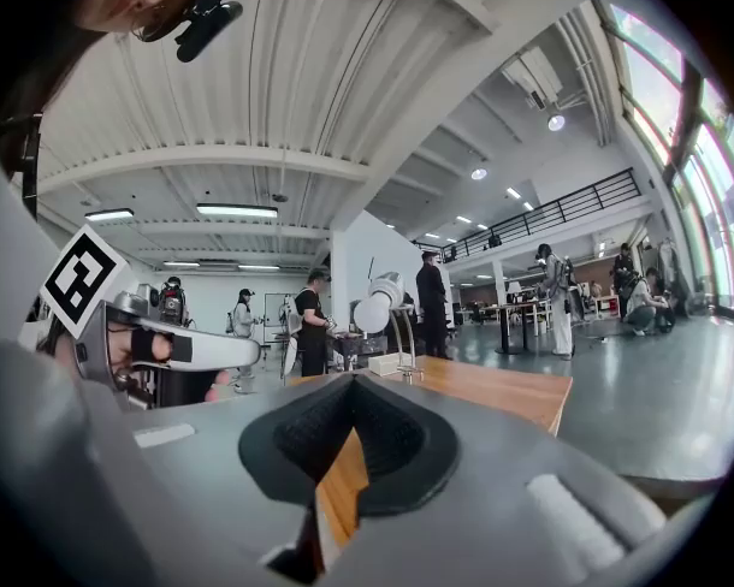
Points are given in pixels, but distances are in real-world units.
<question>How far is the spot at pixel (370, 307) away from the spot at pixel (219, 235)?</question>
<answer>447.1 cm.</answer>
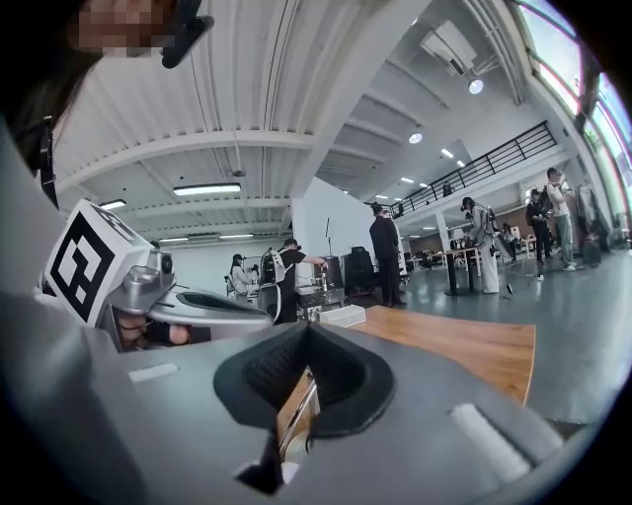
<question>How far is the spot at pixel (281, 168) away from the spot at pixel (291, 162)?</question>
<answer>22.4 cm.</answer>
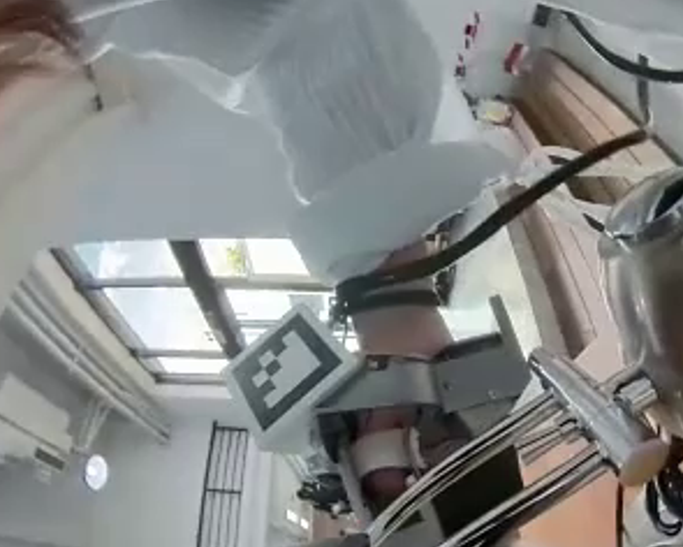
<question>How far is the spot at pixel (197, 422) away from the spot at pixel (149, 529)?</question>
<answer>203.3 cm.</answer>
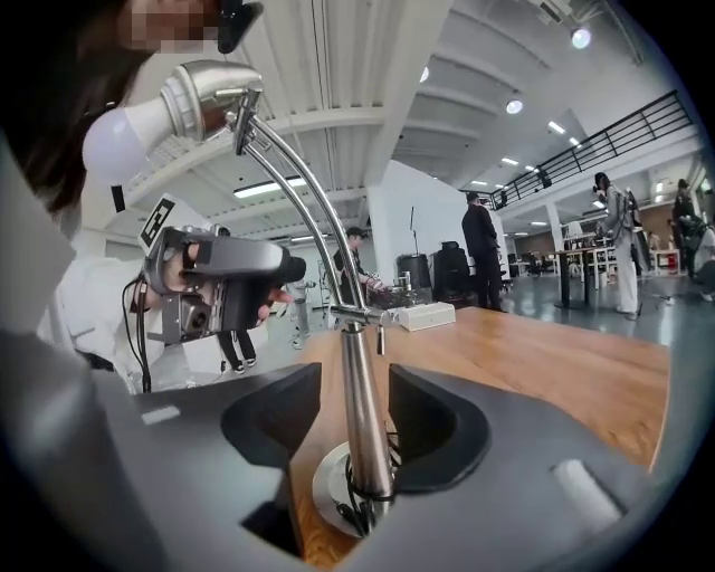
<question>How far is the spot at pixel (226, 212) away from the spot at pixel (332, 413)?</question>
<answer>440.0 cm.</answer>
